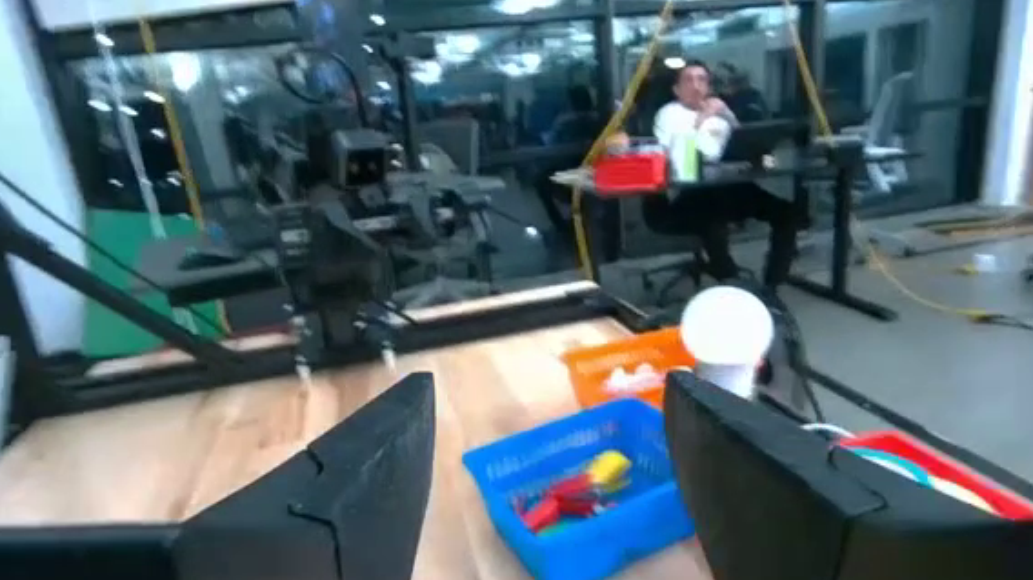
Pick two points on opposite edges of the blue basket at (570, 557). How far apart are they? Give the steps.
Physical size ≈ 11.9 cm
Edge pixels: (556, 420), (613, 572)
Size in the image = √((613 − 556)² + (572 − 420)²) = 162 px
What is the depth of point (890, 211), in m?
4.300
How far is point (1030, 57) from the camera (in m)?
3.836
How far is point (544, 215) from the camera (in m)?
3.862
